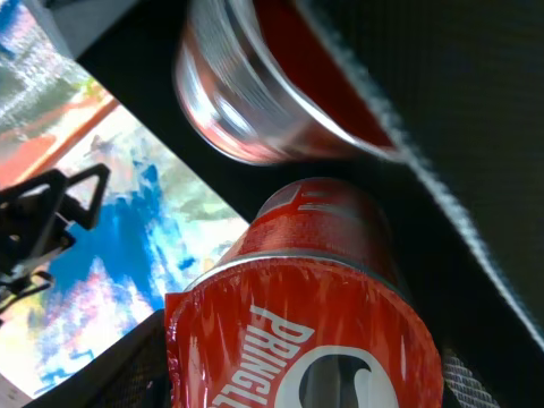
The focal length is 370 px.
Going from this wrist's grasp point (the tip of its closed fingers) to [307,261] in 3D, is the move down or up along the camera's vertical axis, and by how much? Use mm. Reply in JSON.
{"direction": "up", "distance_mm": 23}

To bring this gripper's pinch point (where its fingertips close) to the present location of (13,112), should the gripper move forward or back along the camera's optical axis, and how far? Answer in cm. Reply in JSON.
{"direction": "forward", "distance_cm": 91.7}

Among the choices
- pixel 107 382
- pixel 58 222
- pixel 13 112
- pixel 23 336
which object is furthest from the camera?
pixel 23 336

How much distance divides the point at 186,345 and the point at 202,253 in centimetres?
130.7

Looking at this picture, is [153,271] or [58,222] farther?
[153,271]

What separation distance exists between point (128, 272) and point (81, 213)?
0.897 m

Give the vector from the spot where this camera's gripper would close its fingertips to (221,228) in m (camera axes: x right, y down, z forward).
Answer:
(-0.188, 0.055, 1.268)

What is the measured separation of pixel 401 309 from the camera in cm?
7.1

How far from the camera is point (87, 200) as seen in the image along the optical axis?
0.426 meters

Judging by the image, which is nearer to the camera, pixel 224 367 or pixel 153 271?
pixel 224 367

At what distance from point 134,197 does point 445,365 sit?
4.046 feet

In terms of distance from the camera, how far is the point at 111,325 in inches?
50.50

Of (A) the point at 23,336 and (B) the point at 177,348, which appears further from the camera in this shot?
(A) the point at 23,336

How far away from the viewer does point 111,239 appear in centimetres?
120.7

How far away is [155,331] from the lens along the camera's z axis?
2.97 inches

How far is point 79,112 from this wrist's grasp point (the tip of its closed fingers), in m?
1.166

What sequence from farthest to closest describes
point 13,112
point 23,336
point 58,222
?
point 23,336, point 13,112, point 58,222

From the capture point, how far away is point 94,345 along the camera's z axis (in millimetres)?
1277

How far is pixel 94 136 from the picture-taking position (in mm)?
1109

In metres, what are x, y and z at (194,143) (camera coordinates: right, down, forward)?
(-0.045, -0.036, 0.219)

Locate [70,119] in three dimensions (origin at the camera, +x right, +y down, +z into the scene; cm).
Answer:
(-57.1, -24.1, 107.3)

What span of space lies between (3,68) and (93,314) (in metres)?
0.771

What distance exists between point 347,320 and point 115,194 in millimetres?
1217

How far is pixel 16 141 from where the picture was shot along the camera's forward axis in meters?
1.032

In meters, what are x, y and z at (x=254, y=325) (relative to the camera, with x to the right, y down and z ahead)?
(-0.003, 0.024, 0.073)

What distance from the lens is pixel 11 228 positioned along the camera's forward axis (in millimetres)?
335

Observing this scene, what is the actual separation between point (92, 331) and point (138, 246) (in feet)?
1.073
